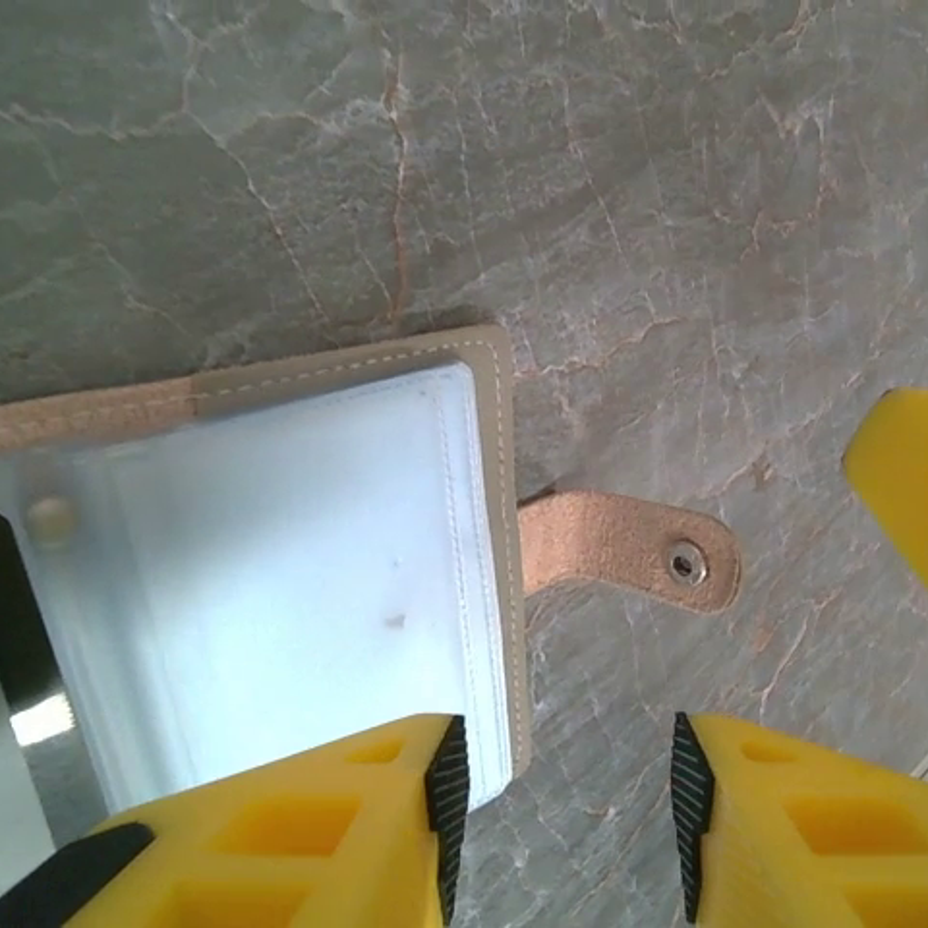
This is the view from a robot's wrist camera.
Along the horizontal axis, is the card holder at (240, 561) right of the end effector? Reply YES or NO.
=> NO.
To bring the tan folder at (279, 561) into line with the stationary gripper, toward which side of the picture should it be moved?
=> Right.
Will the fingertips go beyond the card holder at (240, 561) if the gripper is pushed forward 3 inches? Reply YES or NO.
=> YES.
